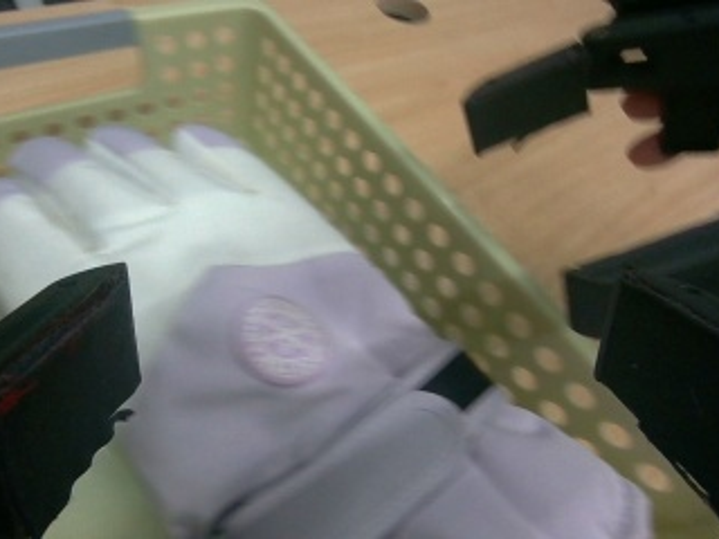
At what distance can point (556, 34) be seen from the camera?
0.479m

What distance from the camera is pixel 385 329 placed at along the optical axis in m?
0.169

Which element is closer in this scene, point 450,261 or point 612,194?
point 450,261

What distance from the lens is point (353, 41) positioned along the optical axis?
1.301 ft

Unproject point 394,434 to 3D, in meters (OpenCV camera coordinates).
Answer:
(0.010, 0.047, 0.138)

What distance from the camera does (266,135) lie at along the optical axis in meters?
0.275

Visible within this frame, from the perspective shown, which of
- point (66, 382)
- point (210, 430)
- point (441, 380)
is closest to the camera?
point (66, 382)

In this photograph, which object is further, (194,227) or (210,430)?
(194,227)

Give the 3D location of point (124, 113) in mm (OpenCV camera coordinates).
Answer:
(-121, -81, 242)

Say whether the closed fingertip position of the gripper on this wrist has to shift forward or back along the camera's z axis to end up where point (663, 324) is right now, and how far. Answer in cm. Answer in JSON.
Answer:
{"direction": "back", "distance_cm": 3.5}

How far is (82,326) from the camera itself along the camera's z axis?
0.068 metres

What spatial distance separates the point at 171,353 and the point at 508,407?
0.105 m

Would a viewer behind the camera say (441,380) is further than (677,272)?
Yes

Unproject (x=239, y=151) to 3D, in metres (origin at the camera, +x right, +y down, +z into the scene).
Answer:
(-0.051, -0.050, 0.203)

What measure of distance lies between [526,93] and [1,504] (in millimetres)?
172

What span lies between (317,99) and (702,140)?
0.151m

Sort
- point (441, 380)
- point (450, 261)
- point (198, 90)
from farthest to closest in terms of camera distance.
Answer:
point (198, 90)
point (450, 261)
point (441, 380)

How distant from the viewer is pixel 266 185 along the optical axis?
18.9cm

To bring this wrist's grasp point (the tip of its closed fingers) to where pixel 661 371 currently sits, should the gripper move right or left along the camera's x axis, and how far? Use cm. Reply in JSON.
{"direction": "right", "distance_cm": 4.6}

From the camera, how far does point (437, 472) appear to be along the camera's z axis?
134 millimetres

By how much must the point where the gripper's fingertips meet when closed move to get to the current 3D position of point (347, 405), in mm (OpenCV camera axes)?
(-4, 32, 30)

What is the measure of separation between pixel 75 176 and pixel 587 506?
7.78 inches

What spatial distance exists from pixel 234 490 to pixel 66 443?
75mm

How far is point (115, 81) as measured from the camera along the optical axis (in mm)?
304

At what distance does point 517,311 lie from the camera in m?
0.178

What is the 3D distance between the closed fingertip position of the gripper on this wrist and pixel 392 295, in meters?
0.063

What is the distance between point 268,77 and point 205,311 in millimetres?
159
